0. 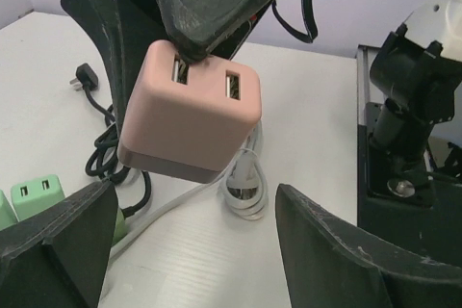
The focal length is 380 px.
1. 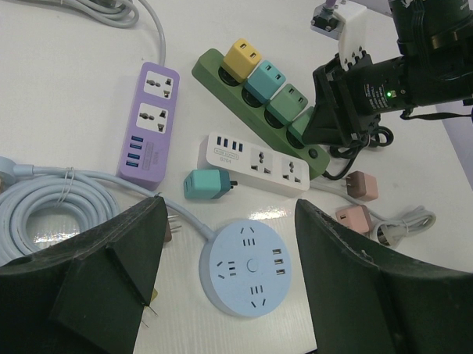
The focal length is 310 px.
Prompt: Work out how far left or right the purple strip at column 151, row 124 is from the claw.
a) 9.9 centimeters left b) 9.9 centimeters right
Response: a) 9.9 centimeters left

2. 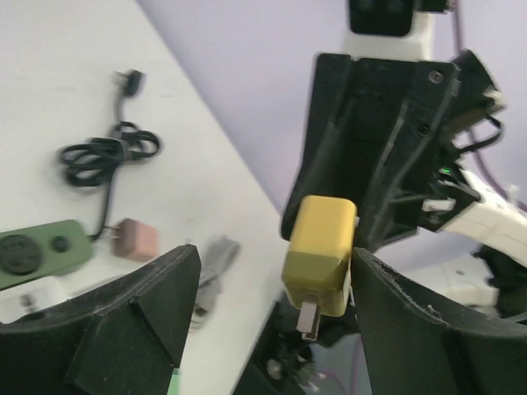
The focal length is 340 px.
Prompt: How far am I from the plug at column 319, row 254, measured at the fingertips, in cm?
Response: 2.1 centimeters

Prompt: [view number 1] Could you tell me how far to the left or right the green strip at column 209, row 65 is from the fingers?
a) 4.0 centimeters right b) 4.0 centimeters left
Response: b) 4.0 centimeters left

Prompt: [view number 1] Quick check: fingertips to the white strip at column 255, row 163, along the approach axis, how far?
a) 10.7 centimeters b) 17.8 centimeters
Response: b) 17.8 centimeters

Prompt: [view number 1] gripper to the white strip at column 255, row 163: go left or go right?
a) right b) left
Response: a) right

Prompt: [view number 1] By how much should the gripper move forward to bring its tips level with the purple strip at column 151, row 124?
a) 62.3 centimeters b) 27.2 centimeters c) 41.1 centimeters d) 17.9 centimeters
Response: d) 17.9 centimeters

